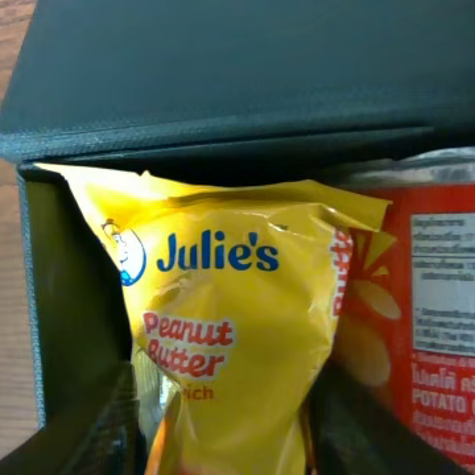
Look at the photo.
I'm trying to aim at the packet @ [230, 255] — tell me the sideways and up/down shift. Use inches. Tell me briefly.
Answer: Shift 0.1 in to the right and 1.5 in up.
